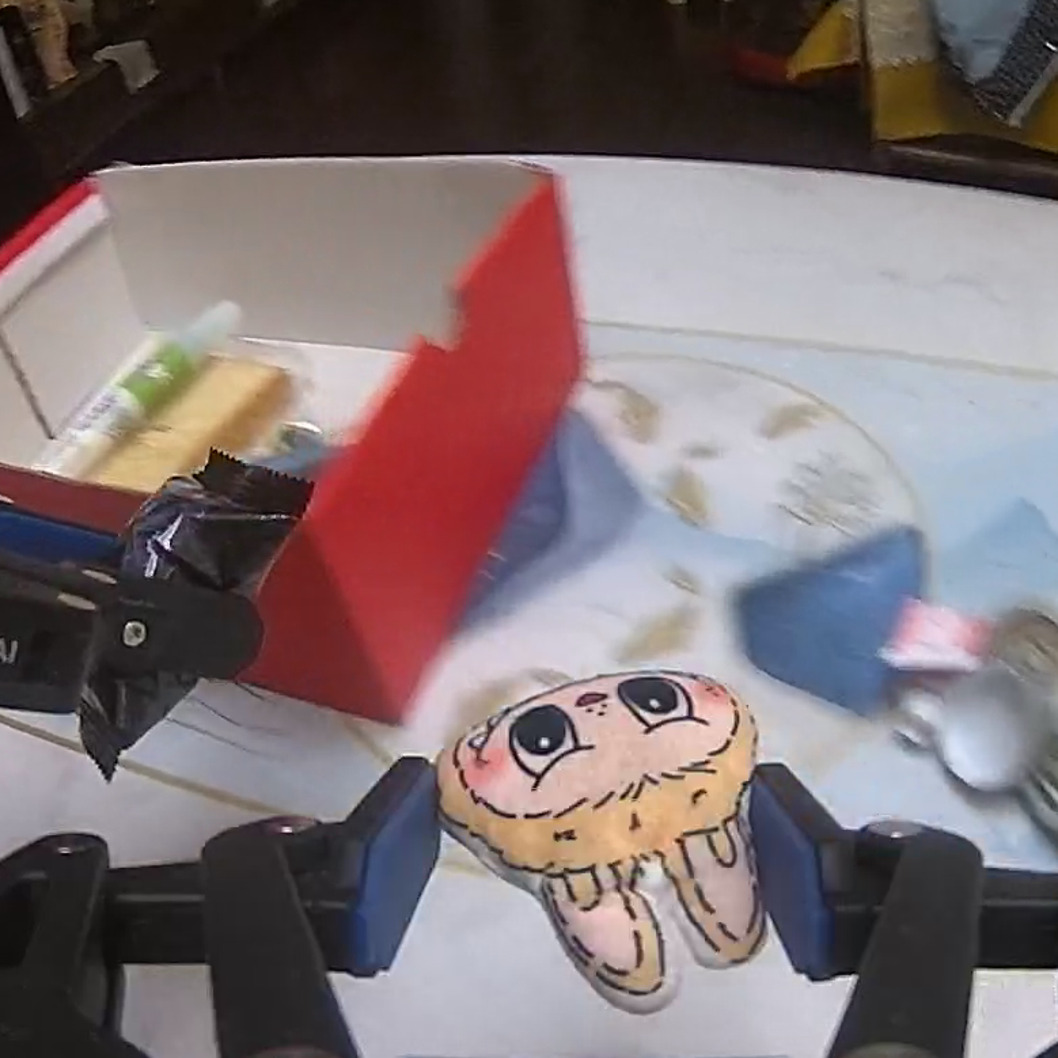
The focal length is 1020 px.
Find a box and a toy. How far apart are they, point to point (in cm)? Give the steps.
Box: pixel (463, 295), depth ≈ 34.8 cm
Toy: pixel (599, 792), depth ≈ 13.3 cm
Difference in the image plane ≈ 13.1 cm
Depth difference = 34.8 - 13.3 = 21.5 cm
Total distance = sqrt(difference in the image plane^2 + depth difference^2) = sqrt(13.1^2 + 21.5^2) = 25.2 cm
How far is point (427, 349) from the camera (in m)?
0.329
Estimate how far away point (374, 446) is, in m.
0.305
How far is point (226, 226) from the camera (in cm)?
48.0
